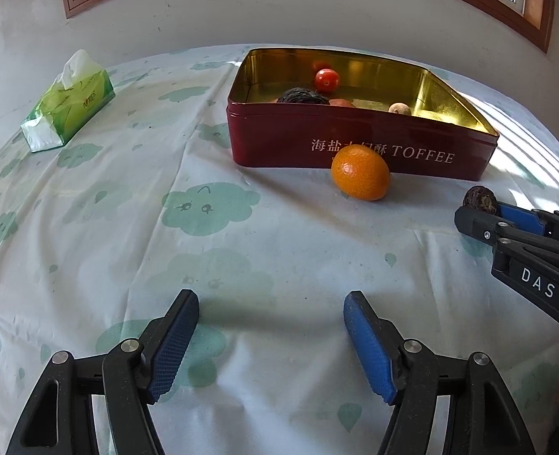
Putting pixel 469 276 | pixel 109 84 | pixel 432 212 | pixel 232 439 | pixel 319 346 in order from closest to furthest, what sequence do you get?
pixel 232 439 → pixel 319 346 → pixel 469 276 → pixel 432 212 → pixel 109 84

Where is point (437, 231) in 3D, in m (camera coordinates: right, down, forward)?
(0.108, 0.003, 0.153)

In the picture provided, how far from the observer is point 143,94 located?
29.9 cm

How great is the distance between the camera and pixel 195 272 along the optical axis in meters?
0.133

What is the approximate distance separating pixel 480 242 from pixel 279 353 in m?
0.159

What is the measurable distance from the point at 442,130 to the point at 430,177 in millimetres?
45

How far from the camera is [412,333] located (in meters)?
0.112

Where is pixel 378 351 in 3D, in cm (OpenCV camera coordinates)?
(3.4, 4.2, 7.6)

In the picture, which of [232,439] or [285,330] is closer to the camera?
[232,439]

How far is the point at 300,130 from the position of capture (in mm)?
165

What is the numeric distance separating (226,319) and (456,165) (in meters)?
0.212

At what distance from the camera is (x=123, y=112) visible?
0.876 ft

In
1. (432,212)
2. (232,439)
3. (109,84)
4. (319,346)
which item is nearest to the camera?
(232,439)

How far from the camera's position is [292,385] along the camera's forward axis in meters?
0.098

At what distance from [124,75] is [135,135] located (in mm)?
309

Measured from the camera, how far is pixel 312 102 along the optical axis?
15.3 cm

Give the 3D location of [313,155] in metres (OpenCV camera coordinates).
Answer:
(0.024, -0.052, 0.180)

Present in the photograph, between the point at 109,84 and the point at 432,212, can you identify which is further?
the point at 109,84

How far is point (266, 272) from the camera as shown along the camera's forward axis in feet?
0.441

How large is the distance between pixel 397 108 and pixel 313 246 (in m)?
0.182

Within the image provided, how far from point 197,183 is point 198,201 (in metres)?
0.018

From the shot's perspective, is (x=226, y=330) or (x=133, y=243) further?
(x=133, y=243)

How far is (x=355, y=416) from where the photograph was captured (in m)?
0.088
